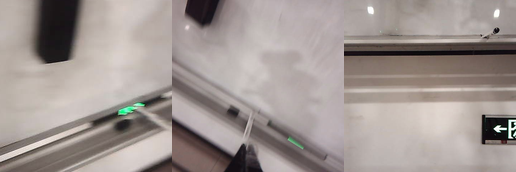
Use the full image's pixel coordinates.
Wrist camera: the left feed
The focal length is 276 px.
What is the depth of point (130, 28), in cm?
45.4
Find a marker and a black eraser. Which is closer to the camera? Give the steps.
Marker: at (158, 123), depth ≈ 56.3 cm
Black eraser: at (60, 12), depth ≈ 33.9 cm
Compare the depths: 33.9 < 56.3
Closer to the camera: black eraser
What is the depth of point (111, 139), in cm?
55.8
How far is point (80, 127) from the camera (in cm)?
55.2
